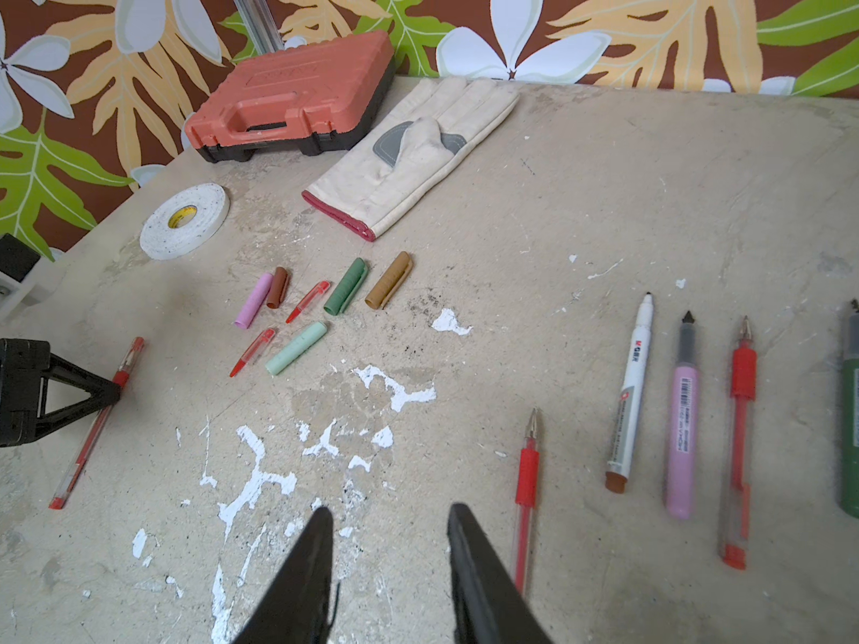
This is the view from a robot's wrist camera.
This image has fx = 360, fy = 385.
[request] What's the left-right separation from the fingertips to the white marker at (630, 390)? Reply in plain English.
[reply] 0.145 m right, more or less.
[request] Quick one: lateral offset from the jaws to the pink pen at (681, 424)? Reply in plain English.
[reply] About 0.162 m right.
[request] What forward advance puts the fingertips level with the pink pen at (681, 424)? Reply in plain English.
[reply] Something like 0.094 m.
[request] Is the white marker at (630, 390) beyond where the jaws end up after a 0.28 m advance along their pointing direction? Return a boolean.
[reply] False
